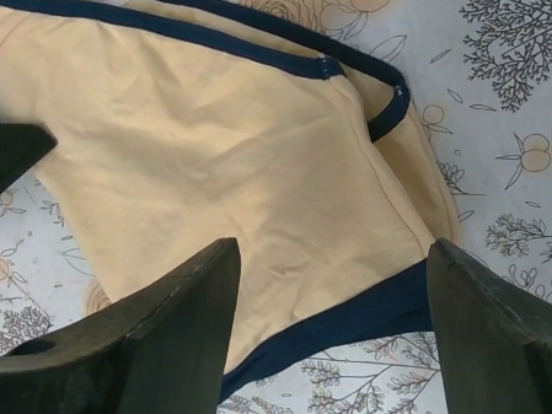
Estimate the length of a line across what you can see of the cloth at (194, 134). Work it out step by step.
Actual size ≈ 15.7 cm
Edge pixels: (113, 6), (310, 316)
Apparent size = sqrt((310 - 113)^2 + (316 - 6)^2) = 367 px
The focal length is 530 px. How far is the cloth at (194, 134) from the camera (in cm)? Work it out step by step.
Depth = focal length * actual size / apparent size = 530 * 15.7 / 367 = 22.7 cm
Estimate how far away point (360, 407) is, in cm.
24.6
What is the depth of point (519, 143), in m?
0.209
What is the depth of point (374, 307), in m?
0.218
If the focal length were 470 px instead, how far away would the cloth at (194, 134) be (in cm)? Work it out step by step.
Depth = focal length * actual size / apparent size = 470 * 15.7 / 367 = 20.1 cm
